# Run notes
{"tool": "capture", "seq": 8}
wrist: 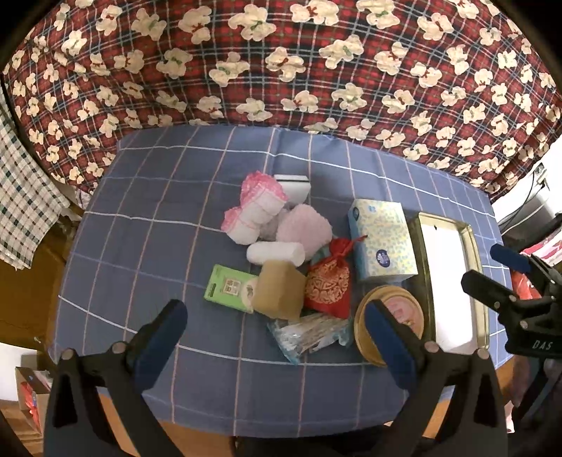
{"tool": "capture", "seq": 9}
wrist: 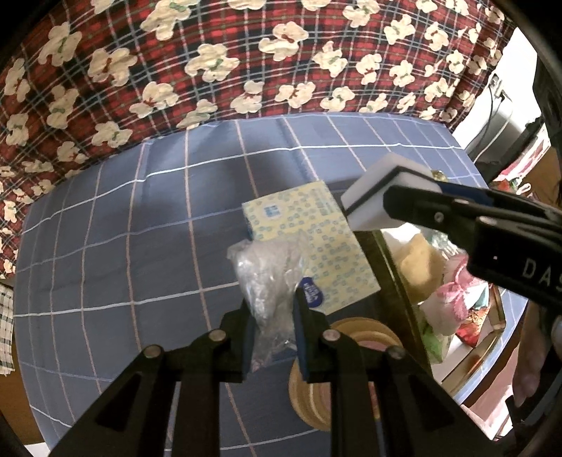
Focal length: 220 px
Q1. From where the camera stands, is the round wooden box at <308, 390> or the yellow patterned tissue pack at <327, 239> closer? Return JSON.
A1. {"value": "round wooden box"}

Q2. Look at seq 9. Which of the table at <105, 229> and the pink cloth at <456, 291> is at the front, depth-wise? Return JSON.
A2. {"value": "pink cloth"}

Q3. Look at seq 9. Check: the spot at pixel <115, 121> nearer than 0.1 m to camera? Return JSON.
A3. {"value": false}

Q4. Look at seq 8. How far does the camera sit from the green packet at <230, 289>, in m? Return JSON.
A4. {"value_m": 0.274}

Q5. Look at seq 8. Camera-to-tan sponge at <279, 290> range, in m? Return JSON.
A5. {"value_m": 0.248}

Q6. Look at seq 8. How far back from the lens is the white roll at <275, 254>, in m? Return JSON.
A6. {"value_m": 0.284}

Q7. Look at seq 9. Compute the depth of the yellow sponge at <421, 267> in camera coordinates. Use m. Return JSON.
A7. {"value_m": 0.196}

